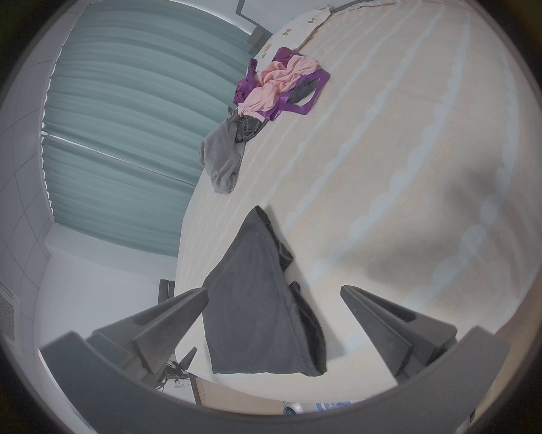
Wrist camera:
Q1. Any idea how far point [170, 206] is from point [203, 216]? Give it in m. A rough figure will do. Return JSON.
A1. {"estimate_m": 1.52}

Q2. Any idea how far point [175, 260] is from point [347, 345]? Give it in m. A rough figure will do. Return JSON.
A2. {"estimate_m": 3.02}

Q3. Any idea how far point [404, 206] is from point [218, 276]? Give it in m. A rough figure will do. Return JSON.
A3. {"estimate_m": 0.35}

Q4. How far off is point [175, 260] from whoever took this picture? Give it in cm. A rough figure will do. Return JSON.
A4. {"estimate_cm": 238}

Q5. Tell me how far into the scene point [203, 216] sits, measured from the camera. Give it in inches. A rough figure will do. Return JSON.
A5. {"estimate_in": 25}

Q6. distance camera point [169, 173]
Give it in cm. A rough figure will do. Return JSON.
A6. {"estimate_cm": 145}

